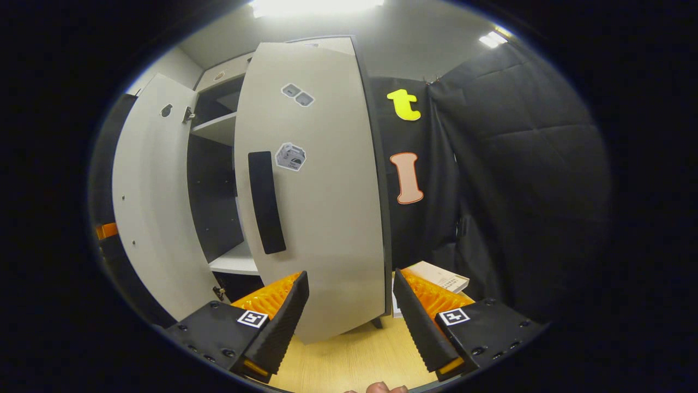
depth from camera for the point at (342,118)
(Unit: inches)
11.4 in
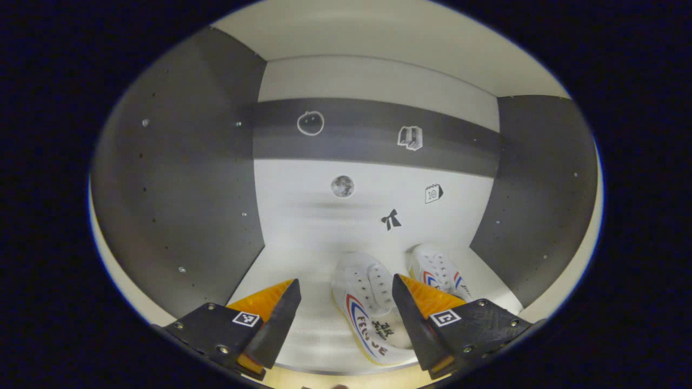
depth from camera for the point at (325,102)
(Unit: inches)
9.7 in
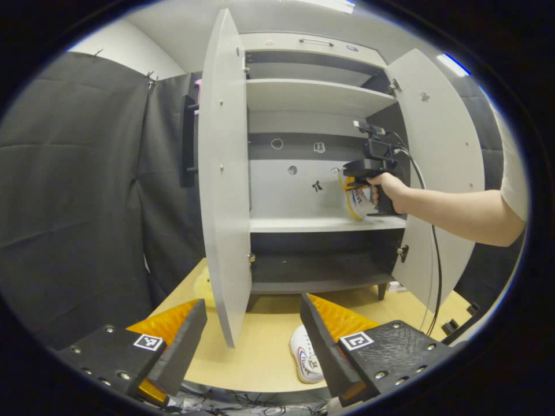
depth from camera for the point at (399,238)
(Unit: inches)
19.4 in
